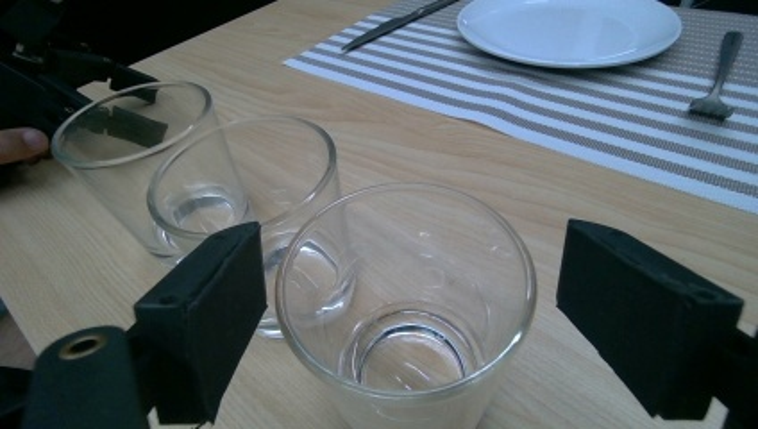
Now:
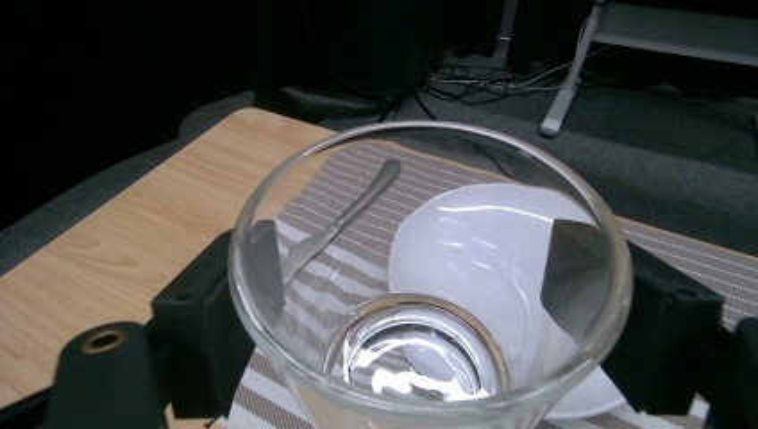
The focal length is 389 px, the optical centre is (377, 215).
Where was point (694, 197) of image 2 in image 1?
out of view
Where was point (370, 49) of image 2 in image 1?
out of view
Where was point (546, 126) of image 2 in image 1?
hidden
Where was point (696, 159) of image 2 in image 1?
out of view
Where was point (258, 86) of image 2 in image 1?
hidden
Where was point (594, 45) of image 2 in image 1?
out of view
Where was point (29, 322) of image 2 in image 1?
[216, 50]
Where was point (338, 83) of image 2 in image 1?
hidden
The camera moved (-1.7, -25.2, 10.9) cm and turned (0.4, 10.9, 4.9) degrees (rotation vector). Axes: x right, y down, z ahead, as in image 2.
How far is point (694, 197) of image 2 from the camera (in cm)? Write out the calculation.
Match in image 1: out of view, so can't triangulate
Depth by eye ≈ 132.8 cm
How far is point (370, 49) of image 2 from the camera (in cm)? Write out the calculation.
Match in image 1: out of view, so can't triangulate
Depth by eye ≈ 148.4 cm
